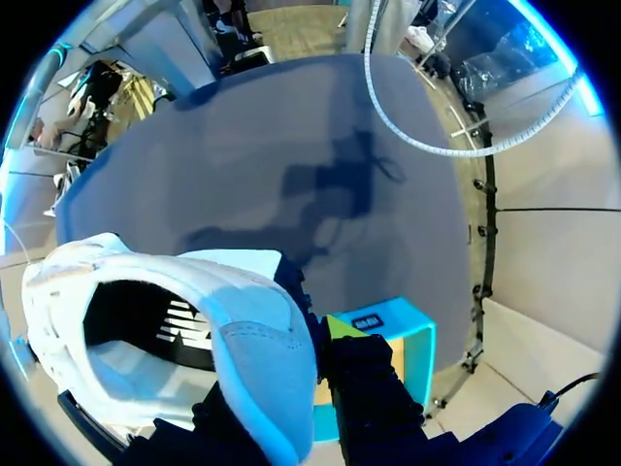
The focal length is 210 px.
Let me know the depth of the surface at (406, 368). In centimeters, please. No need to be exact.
43cm.
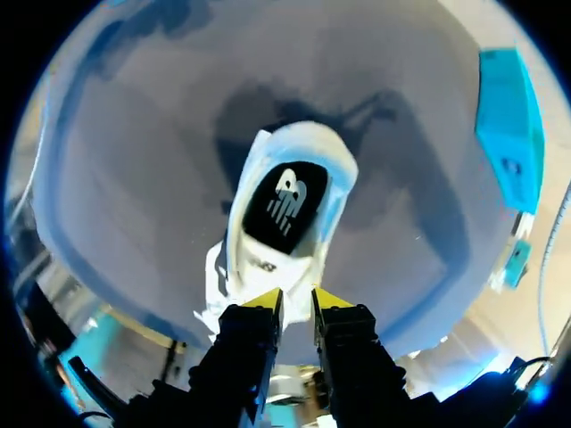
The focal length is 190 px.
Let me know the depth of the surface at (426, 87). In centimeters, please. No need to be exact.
18cm.
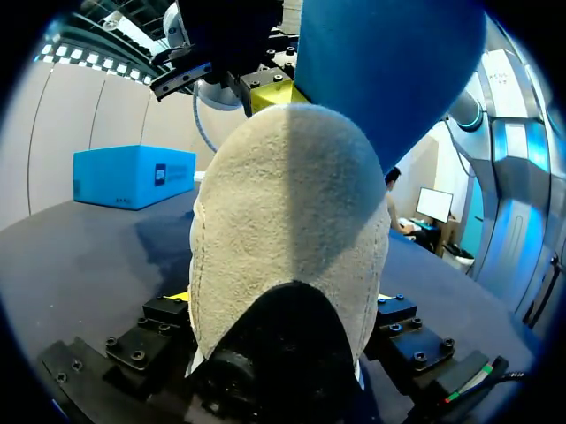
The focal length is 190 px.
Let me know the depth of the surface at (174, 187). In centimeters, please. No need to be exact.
49cm.
